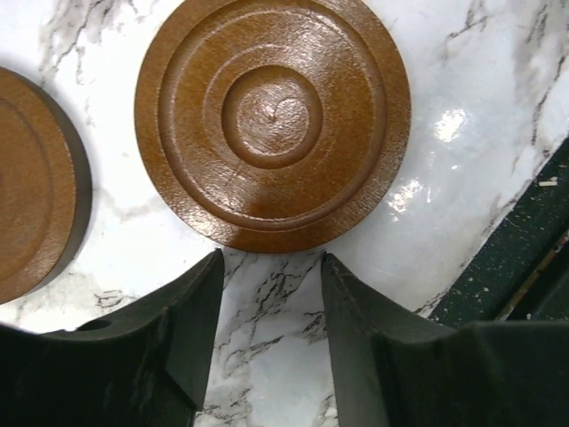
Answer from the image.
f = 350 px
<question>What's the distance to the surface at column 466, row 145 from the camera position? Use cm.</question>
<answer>As far as I can tell, the surface at column 466, row 145 is 14.6 cm from the camera.</answer>
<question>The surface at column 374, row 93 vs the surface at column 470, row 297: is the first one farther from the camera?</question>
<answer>nope</answer>
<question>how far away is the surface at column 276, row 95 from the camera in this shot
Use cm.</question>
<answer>From the lens, the surface at column 276, row 95 is about 14.1 cm away.</answer>
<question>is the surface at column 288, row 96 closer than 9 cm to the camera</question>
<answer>nope</answer>
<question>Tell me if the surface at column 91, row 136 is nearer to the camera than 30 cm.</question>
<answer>yep</answer>
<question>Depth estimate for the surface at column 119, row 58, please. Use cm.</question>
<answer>The surface at column 119, row 58 is at a depth of 15.0 cm.</answer>
